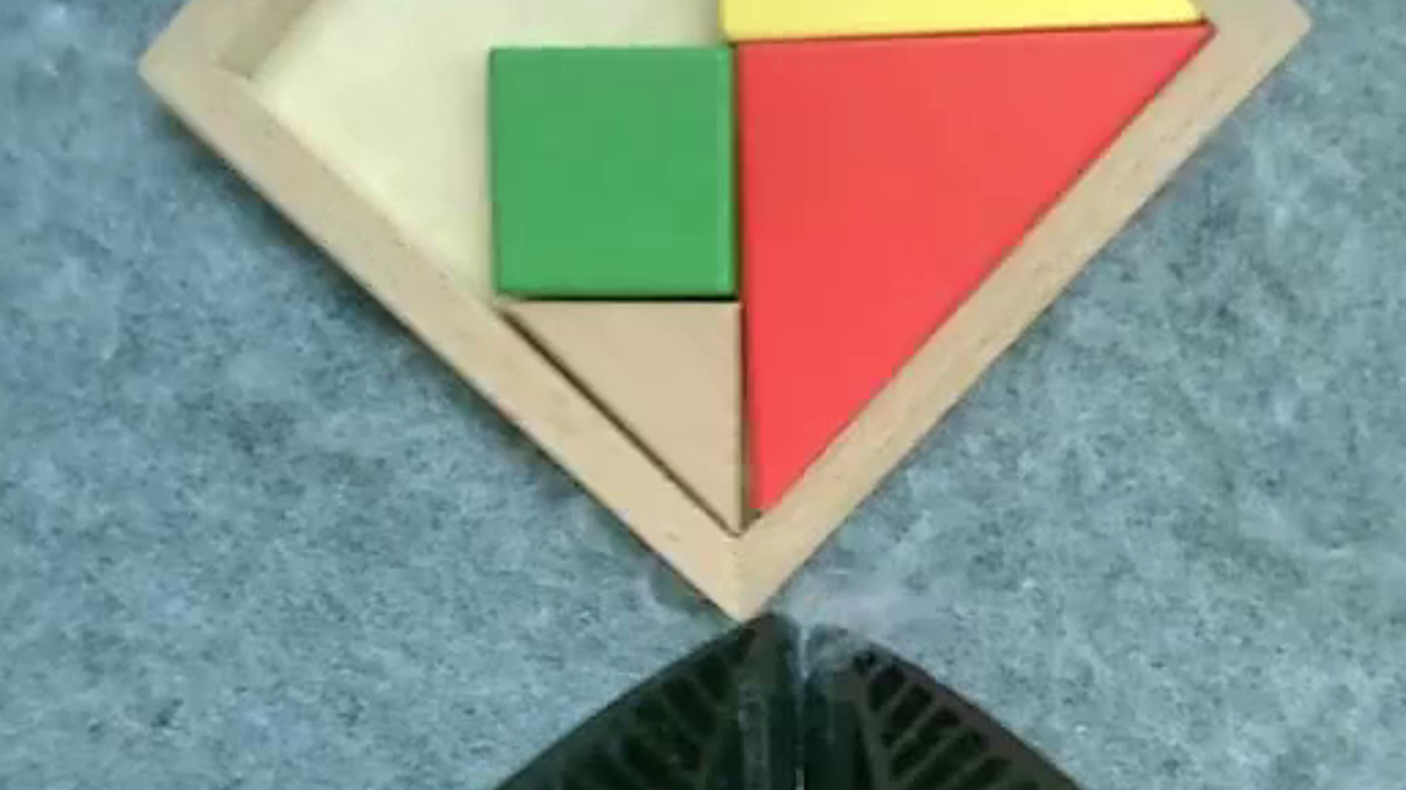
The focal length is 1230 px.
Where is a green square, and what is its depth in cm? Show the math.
Position in the image: (611, 170)
Edge pixels: (611, 47), (611, 299)
Size in the image = 299 - 47 = 252 px
Physical size ≈ 3.5 cm
Depth = focal length × physical size / size in the image = 1230 × 3.5 / 252 = 17.1 cm
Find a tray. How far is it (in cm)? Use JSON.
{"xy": [384, 274], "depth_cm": 18.1}
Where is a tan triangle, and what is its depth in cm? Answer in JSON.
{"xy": [660, 378], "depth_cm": 18.3}
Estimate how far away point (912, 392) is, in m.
0.18
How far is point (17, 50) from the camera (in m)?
0.19
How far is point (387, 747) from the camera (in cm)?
19.8
